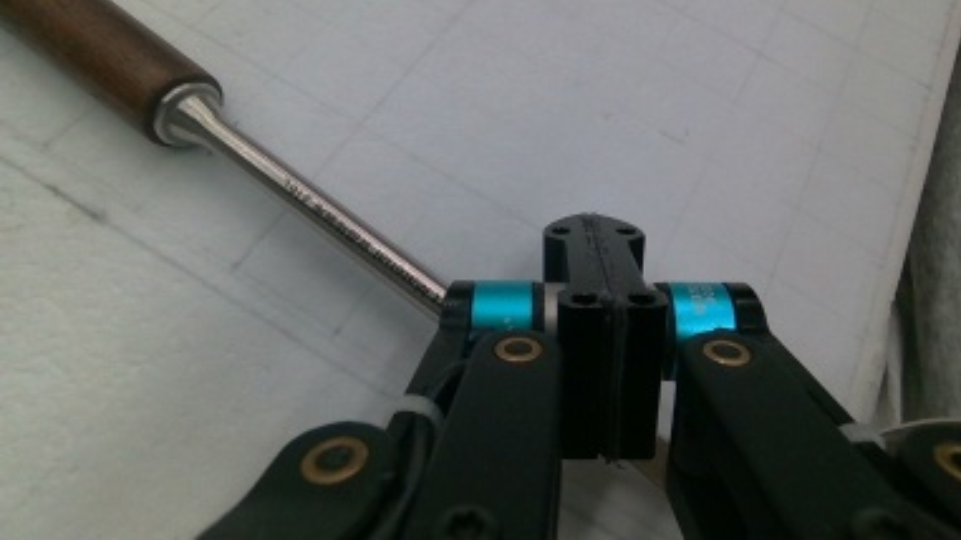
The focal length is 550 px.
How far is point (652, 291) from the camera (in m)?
0.08
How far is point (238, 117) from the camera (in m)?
0.12
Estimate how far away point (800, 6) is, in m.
0.16
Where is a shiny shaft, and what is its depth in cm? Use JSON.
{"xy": [190, 124], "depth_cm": 10.7}
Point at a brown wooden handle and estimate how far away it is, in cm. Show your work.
Position in the image: (56, 11)
Edges: (65, 67), (113, 6)
Size in pixels = √((113 - 65)² + (67 - 6)²) = 78 px
Real size ≈ 1.6 cm
Distance = focal length × real size / size in pixels = 550 × 1.6 / 78 = 11.3 cm
